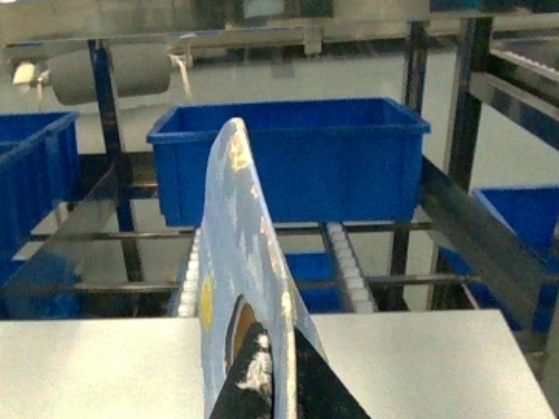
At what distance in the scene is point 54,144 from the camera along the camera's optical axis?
115.2 cm

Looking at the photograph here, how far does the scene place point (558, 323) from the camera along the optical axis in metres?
0.680

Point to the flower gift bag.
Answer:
(238, 217)

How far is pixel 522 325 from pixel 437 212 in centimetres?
36.6

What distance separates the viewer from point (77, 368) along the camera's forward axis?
59.7 centimetres

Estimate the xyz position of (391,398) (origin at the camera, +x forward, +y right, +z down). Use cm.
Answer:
(57.0, 9.9, 16.9)

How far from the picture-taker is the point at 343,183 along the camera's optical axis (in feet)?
3.411

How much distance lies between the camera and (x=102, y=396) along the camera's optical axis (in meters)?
0.568

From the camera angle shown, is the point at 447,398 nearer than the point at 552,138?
Yes

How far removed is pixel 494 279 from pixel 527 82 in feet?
1.205

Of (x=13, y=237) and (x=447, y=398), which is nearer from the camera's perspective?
(x=447, y=398)

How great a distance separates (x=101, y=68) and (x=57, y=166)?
0.209 m

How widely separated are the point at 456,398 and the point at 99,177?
94.1cm

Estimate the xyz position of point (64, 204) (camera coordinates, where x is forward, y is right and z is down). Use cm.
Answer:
(121.9, -43.4, -1.0)

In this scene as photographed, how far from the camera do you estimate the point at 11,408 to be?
21.86 inches

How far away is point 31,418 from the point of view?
0.546 metres

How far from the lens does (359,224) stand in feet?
3.711

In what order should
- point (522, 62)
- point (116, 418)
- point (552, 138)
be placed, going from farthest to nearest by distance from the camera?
point (522, 62)
point (552, 138)
point (116, 418)
